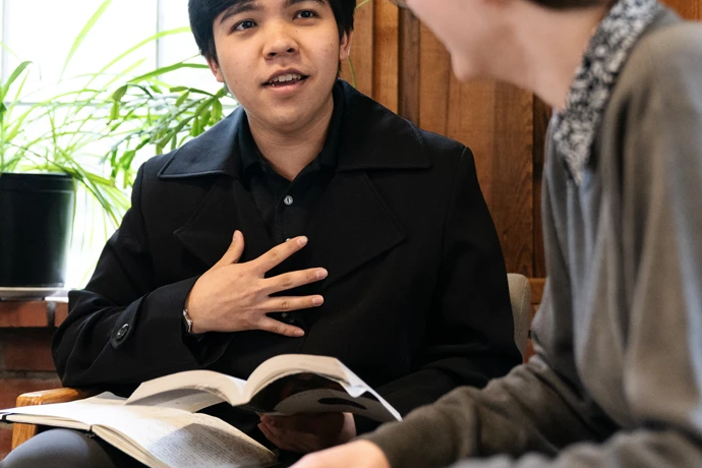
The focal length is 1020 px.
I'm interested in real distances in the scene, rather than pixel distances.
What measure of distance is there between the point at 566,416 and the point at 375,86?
130 cm

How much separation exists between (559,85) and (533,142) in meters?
1.32

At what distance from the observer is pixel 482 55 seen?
3.27ft

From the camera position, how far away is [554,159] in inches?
43.6

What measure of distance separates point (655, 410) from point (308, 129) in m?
1.26

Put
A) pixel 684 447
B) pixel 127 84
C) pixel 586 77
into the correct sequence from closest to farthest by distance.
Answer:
pixel 684 447, pixel 586 77, pixel 127 84

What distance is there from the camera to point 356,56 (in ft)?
7.49

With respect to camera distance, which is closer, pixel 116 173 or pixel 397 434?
pixel 397 434

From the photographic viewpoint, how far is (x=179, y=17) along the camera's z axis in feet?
8.20

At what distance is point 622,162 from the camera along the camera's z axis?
33.0 inches

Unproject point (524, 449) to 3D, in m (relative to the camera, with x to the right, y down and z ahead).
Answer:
(0.19, 0.23, 1.09)

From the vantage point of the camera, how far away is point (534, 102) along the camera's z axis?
2270mm

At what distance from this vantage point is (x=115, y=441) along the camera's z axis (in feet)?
4.49

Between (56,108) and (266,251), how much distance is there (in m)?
0.73

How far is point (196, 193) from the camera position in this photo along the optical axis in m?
1.84

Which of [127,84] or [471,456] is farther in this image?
[127,84]

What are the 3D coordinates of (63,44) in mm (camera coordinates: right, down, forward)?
(-693, -459, 2492)

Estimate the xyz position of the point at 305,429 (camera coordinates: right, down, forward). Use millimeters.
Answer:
(-64, 281, 1477)

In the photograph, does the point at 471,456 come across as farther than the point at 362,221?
No

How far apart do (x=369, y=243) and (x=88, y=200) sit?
822 mm

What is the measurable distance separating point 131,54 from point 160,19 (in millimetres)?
109

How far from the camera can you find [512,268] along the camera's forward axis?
2288 millimetres

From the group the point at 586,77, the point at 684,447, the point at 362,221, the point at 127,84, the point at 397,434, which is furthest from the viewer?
the point at 127,84
